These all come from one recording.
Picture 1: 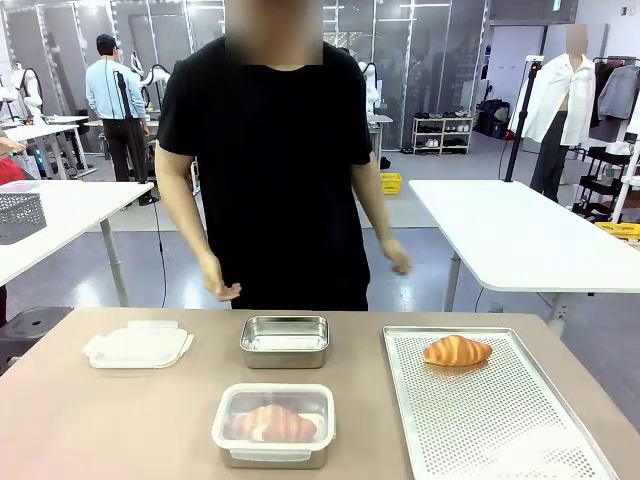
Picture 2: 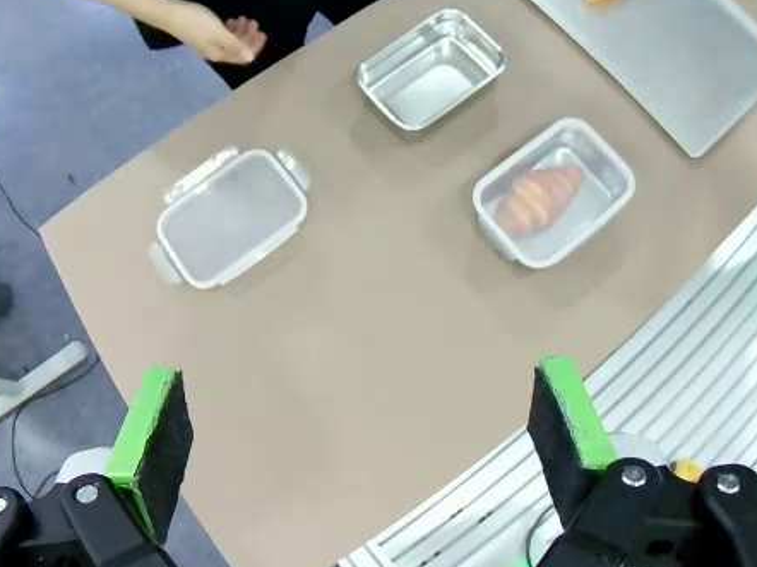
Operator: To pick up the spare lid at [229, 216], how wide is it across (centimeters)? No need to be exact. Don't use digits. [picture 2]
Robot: twenty centimetres
